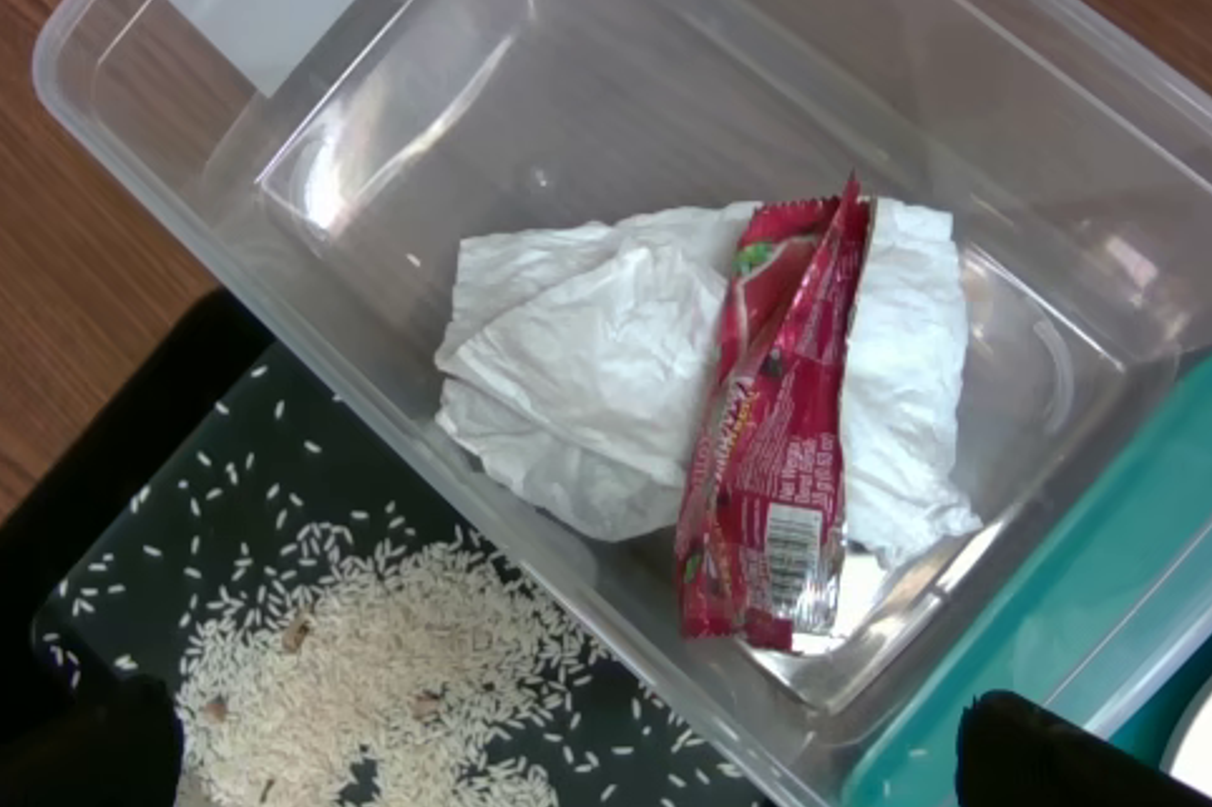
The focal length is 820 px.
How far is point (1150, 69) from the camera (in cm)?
18.6
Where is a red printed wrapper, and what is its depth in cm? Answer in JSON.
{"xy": [763, 499], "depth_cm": 24.0}
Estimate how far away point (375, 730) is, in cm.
29.7
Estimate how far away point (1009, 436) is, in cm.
27.7
